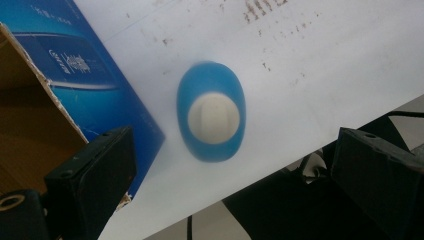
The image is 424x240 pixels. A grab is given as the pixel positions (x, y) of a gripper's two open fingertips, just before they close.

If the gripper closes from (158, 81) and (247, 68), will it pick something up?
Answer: No

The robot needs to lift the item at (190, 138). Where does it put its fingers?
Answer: [[165, 129], [250, 119]]

